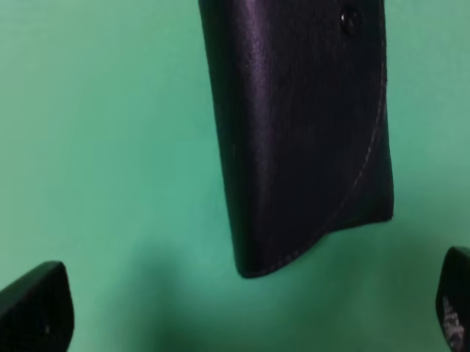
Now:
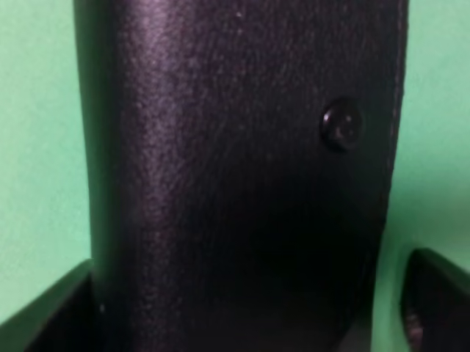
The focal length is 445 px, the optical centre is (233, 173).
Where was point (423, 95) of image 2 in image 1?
[404, 15]
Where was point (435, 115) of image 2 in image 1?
[414, 27]
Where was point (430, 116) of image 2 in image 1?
[411, 28]
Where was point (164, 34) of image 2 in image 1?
out of view
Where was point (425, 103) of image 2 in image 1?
[406, 20]
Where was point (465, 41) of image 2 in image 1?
out of view
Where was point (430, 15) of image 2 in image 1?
out of view
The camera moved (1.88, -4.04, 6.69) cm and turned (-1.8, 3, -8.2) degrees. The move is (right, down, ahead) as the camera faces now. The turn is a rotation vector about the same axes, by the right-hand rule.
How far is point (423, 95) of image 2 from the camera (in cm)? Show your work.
In image 1: (404, 15)
Lens distortion: small
With the camera's turn undone = (404, 15) rotated by (1.8, -3, 8.2) degrees = (401, 27)
Disparity in y = 27 - 95 = -68 px
Pixels from centre = 27 - 173 = -146 px
Depth = (focal length · move down - pixels from centre · move ahead) / disparity = (445 · (-4.04) - (-146) · 6.69) / (-68) = (-1797.8 - (-976.74)) / (-68) = -821.06 / (-68) = 12.1 cm
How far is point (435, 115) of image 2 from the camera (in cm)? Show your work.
In image 1: (414, 27)
Lens distortion: small
With the camera's turn undone = (414, 27) rotated by (1.8, -3, 8.2) degrees = (409, 40)
Disparity in y = 40 - 115 = -75 px
Pixels from centre = 40 - 173 = -133 px
Depth = (focal length · move down - pixels from centre · move ahead) / disparity = (445 · (-4.04) - (-133) · 6.69) / (-75) = (-1797.8 - (-889.77)) / (-75) = -908.03 / (-75) = 12.1 cm
